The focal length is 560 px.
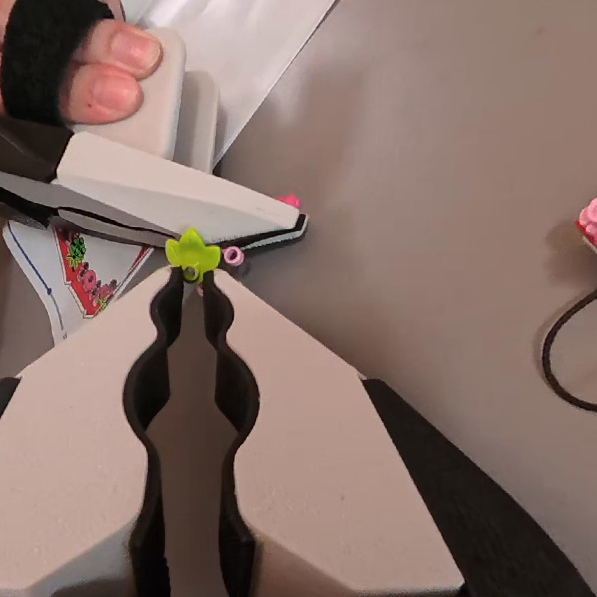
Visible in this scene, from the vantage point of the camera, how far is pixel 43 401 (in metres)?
0.085

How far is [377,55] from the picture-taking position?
0.569 ft

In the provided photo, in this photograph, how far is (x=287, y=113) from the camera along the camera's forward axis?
7.41 inches

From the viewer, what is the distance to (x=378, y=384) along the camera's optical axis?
0.098 metres

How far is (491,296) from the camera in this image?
13.0 cm

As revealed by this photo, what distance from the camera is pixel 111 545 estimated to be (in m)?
0.064

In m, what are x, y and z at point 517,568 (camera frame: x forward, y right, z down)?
(0.071, 0.025, 0.032)

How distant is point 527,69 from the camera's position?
14.5cm

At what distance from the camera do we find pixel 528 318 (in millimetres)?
124

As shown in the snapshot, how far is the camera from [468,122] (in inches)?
5.84
